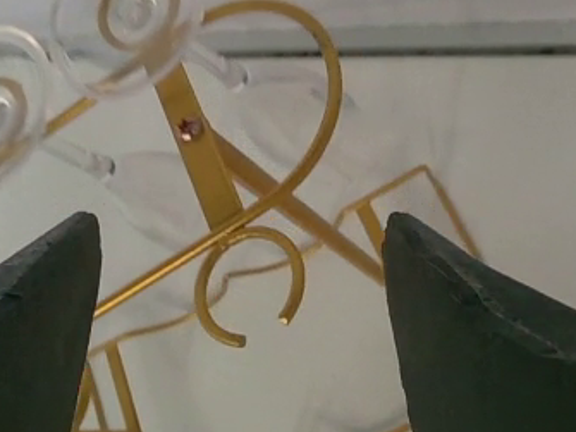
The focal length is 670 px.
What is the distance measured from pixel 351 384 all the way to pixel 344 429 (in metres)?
0.03

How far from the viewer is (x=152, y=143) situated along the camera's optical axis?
2.090ft

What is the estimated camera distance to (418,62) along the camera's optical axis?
559 mm

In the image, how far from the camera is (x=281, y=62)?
2.002 feet

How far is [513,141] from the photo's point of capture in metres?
0.52

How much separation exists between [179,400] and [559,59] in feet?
1.33

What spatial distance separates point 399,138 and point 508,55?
0.11m

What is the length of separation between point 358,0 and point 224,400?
34.3 centimetres

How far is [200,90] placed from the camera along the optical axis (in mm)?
632

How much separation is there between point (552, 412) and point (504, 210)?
1.491 ft

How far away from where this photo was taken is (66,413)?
12.0 centimetres

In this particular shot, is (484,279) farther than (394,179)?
No

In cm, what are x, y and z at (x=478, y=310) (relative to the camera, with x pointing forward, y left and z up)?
(9.4, -2.6, -1.2)

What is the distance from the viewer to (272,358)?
543 mm

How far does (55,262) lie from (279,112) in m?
0.49

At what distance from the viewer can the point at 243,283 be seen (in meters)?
0.57

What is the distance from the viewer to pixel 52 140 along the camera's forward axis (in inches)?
26.49

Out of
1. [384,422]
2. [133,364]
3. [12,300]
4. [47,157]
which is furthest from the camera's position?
[47,157]

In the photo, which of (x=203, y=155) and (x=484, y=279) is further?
(x=203, y=155)

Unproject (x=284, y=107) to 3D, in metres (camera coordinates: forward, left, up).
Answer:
(0.594, 0.003, 0.097)

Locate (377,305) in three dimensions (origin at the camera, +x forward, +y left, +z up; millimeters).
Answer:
(524, -67, -66)

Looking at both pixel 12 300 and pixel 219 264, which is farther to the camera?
pixel 219 264

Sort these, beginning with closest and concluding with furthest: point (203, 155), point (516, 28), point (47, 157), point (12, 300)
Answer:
point (12, 300) < point (203, 155) < point (516, 28) < point (47, 157)
